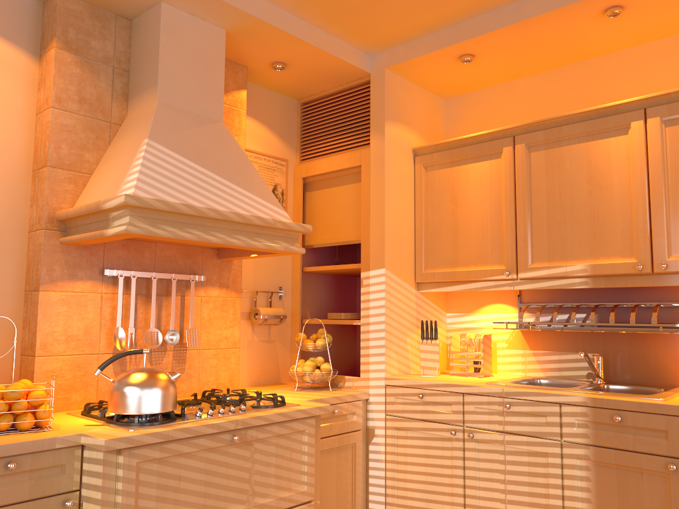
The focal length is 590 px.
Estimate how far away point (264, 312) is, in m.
3.223
